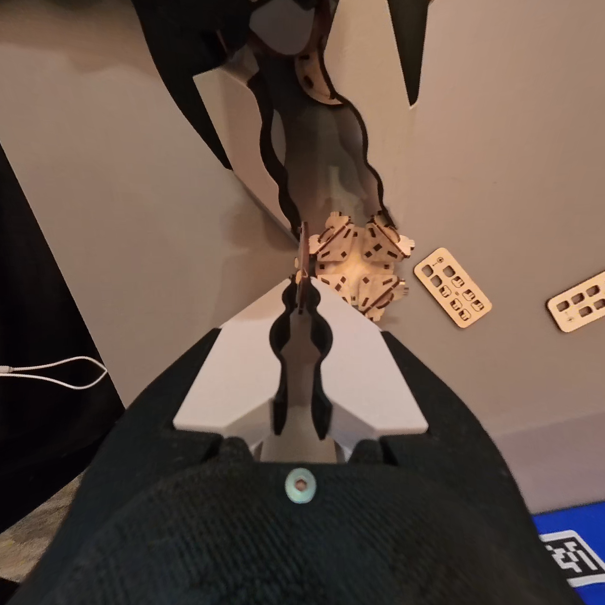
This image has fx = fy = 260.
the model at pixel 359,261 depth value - 7 inches.
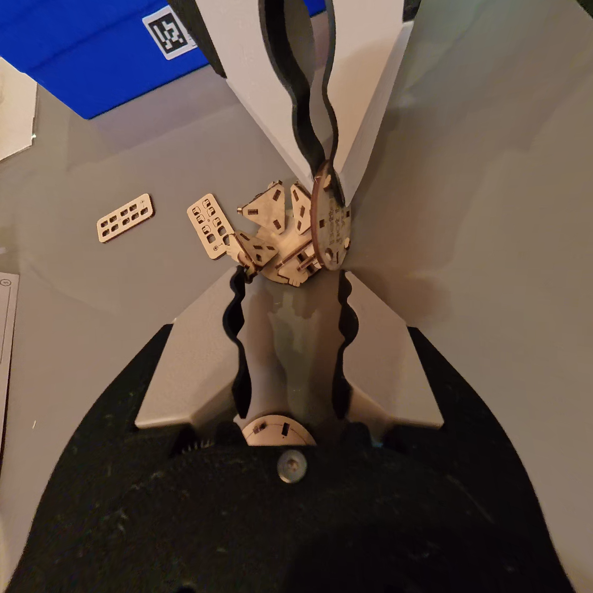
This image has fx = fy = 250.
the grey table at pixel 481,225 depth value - 6 inches.
